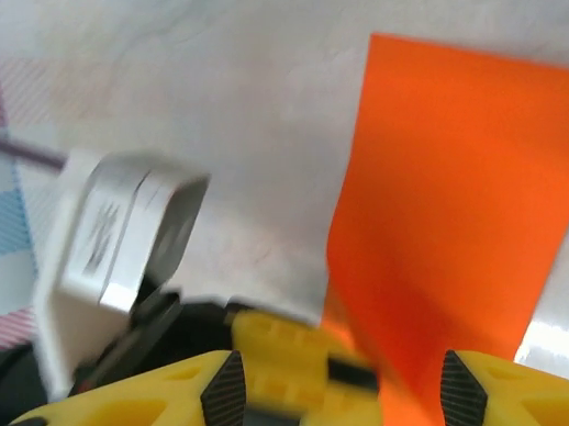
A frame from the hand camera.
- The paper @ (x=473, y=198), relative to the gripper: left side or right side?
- Right.
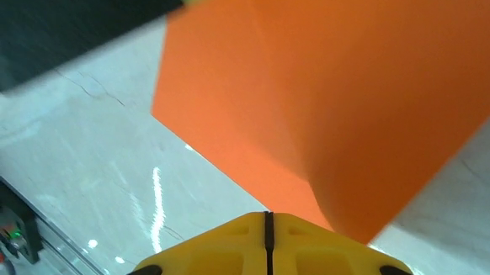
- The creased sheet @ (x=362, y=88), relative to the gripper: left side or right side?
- Right.
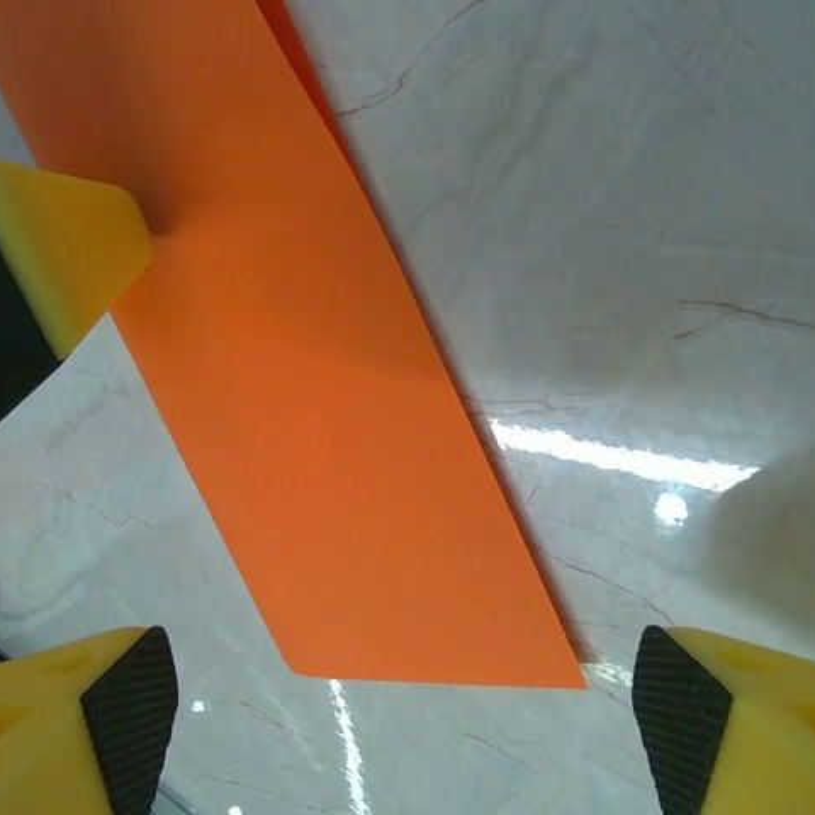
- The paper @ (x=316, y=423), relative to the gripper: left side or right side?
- Left.
